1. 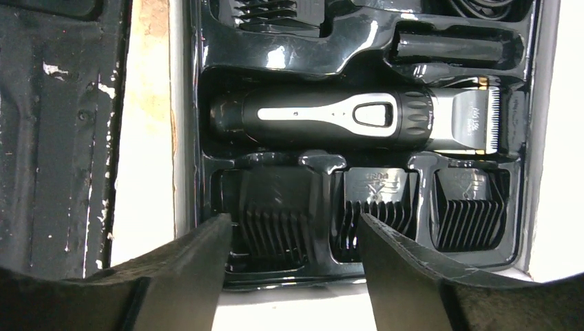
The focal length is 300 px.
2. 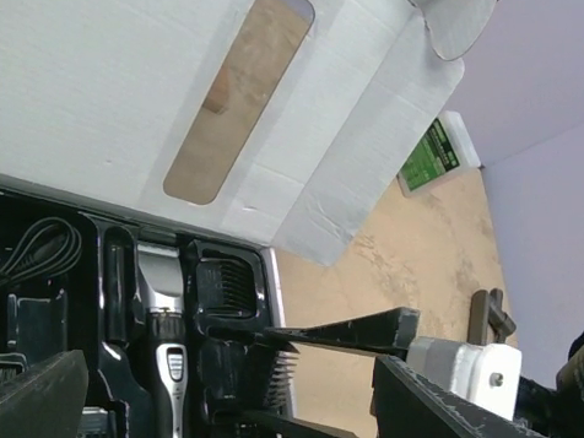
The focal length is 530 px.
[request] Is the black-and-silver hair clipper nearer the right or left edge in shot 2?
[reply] left
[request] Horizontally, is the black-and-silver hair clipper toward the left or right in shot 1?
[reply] right
